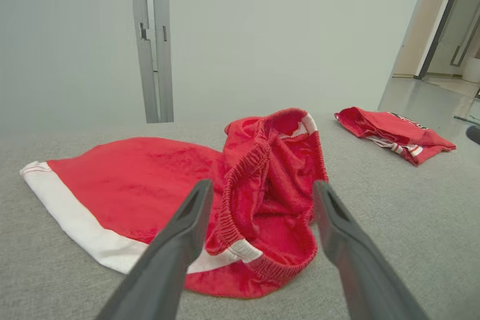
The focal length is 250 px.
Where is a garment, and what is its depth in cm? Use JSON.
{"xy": [412, 140], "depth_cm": 42.5}
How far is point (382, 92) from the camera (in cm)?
111.9
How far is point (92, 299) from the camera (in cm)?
17.2
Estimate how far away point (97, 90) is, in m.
0.637
